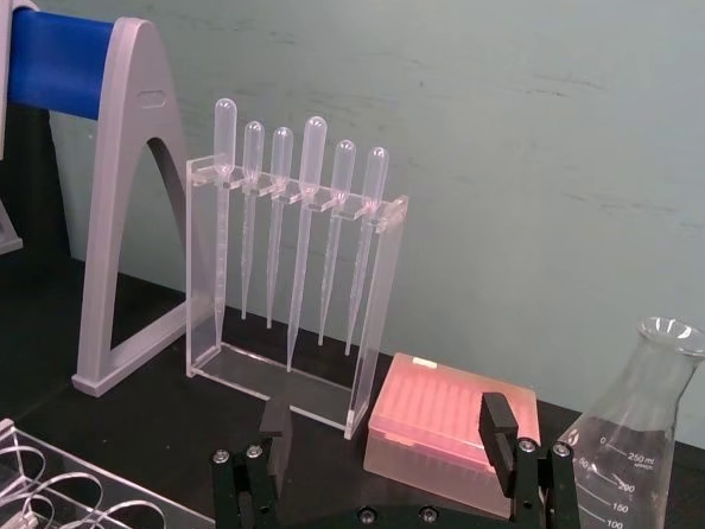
Q1. What depth would a depth sensor at the camera report for pixel column 618, row 274? Tell me briefly.
A1. 64.9 cm or so.

Q2. From the camera, how far is the conical flask at column 636, row 431? Tell me briefly.
A2. About 28.3 cm from the camera.

Q3. Judging from the image, how far is the conical flask at column 636, row 431 from pixel column 261, row 396? Tell me briefly.
A3. It comes to 27.1 cm.

Q4. Distance of the pink tip box at column 446, row 431 from the lens? Tell me briefly.
A4. Looks like 31.4 cm.

Q5. Where along the depth axis is pixel column 432, row 148, counting from the camera? Tell me briefly.
A5. 66.3 cm.

Q6. Is the camera more than 20 cm away from pixel column 261, row 396?
A6. yes

